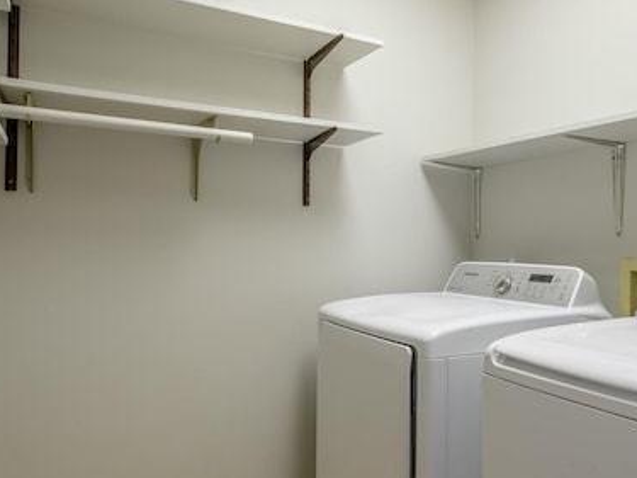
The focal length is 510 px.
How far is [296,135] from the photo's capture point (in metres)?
1.92

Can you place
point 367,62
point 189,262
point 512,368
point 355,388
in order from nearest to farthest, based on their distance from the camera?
point 512,368 < point 355,388 < point 189,262 < point 367,62

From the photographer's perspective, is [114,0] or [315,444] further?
[315,444]

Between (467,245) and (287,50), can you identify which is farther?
(467,245)

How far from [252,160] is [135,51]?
0.54 m

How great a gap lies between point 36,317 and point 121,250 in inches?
12.9

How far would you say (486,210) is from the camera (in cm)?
237

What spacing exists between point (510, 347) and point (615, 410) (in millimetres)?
246

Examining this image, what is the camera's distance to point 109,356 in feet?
5.68

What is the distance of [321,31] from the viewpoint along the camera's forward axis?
177 centimetres

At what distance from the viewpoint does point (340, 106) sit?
2118 mm

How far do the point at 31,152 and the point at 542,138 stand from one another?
1.68m

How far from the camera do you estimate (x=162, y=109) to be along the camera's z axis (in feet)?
5.42

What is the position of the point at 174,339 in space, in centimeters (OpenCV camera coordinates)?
(-51, 36, 182)

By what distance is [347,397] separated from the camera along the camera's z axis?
1565 mm

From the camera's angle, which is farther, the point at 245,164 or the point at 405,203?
the point at 405,203

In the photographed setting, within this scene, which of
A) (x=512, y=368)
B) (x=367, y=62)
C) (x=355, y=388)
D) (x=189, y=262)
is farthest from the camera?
(x=367, y=62)

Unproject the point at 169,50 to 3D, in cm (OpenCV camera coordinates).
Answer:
(-53, -67, 181)

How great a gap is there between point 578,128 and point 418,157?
0.81 metres

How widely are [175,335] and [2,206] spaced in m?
0.69

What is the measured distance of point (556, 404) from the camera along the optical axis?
2.87 feet

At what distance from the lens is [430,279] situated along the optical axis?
2.32 meters

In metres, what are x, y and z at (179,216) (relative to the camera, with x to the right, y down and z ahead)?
(-0.50, -0.08, 1.82)
